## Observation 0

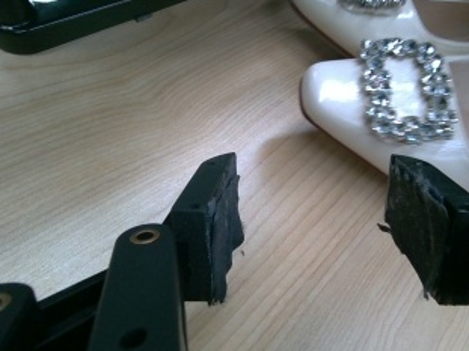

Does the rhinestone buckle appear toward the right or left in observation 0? right
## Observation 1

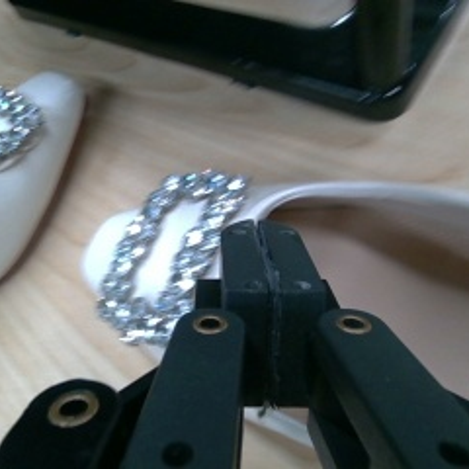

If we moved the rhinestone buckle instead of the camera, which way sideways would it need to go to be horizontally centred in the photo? right
